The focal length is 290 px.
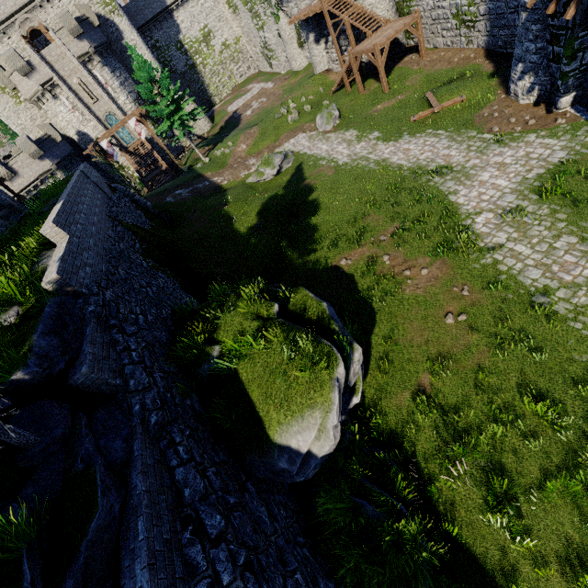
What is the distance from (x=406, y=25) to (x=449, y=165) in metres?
14.1

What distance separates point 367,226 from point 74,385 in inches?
505

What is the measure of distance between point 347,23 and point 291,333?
28.2 m

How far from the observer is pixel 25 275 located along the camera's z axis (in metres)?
8.98

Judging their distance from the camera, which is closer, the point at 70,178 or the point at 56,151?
the point at 70,178

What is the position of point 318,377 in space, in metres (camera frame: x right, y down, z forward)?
(0.57, 1.95, 6.90)

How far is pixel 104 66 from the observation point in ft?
115

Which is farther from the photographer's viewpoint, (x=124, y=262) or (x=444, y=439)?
(x=124, y=262)

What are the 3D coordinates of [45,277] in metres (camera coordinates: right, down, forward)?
(-6.72, -0.43, 7.95)

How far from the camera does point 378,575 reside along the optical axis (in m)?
6.13

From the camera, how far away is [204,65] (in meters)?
48.5

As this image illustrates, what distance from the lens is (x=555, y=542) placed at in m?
5.88

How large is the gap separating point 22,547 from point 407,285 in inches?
451

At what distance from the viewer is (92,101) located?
35844 mm

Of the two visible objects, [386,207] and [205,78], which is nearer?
[386,207]

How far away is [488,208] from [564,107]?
255 inches

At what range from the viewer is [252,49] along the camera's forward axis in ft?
161

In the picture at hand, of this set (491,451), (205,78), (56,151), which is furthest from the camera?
(205,78)

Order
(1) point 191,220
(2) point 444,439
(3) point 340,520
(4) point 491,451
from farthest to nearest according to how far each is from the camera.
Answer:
1. (1) point 191,220
2. (2) point 444,439
3. (4) point 491,451
4. (3) point 340,520

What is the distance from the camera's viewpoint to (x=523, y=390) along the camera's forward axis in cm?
761

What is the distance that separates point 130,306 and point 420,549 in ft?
32.3

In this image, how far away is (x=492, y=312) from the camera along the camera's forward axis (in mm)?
9164

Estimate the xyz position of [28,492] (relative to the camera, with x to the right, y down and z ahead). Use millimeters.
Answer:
(-4406, 3306, 4887)
